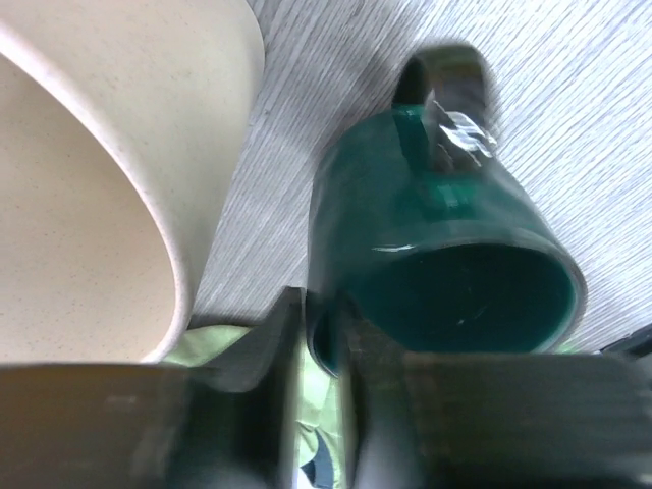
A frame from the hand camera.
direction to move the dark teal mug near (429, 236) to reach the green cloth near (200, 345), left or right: left
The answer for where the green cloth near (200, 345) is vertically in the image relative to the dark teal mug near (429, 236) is down.
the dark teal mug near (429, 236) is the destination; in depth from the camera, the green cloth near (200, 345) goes closer
